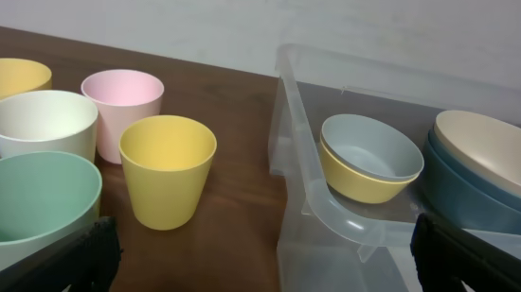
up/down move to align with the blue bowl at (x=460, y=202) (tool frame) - Down: 14.3 cm
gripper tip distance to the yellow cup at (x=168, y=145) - 21.6 cm
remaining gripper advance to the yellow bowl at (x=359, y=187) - 19.1 cm
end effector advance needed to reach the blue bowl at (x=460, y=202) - 17.9 cm
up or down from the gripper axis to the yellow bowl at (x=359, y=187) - Down
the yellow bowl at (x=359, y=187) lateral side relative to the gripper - Right
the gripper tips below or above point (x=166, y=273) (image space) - Above
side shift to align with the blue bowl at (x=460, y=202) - Right: 21.0 cm
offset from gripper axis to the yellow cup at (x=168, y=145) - Left: 8.7 cm and down: 7.6 cm
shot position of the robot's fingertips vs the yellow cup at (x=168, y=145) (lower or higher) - Lower
